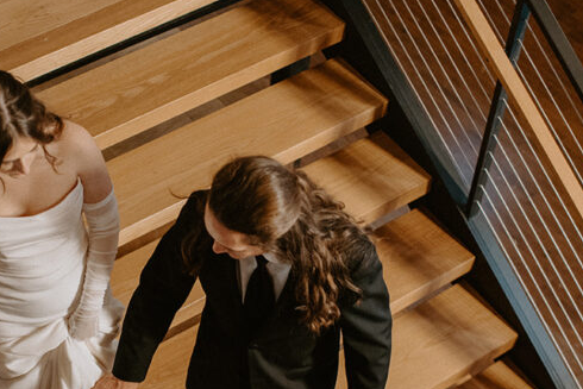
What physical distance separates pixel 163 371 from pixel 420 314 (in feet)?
3.20

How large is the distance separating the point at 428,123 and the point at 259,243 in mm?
1600

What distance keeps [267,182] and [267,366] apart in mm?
563

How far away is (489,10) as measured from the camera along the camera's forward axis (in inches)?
244

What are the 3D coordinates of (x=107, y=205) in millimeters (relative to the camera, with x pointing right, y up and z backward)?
(-442, -24, -2207)

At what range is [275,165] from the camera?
5.99ft

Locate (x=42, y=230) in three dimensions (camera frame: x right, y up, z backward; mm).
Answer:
(-576, -81, -2100)

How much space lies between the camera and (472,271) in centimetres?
339

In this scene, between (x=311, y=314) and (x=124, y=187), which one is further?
(x=124, y=187)

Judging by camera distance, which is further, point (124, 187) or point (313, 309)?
point (124, 187)

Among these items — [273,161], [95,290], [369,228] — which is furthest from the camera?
[369,228]

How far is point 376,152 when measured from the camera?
11.1 feet

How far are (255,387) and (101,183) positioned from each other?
61cm

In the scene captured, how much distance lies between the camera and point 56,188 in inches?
82.7

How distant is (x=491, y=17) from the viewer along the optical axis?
20.1 ft

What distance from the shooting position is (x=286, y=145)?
3.11 metres

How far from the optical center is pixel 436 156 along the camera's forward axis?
3295 mm

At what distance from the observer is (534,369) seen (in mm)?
3334

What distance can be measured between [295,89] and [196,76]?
0.41 metres

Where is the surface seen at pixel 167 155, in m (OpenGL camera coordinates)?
(-0.41, 0.13, -3.07)

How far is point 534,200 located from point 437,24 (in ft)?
5.00

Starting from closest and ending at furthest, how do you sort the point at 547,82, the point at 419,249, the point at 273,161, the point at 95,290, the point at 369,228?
the point at 273,161 → the point at 95,290 → the point at 369,228 → the point at 419,249 → the point at 547,82

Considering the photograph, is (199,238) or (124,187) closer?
(199,238)
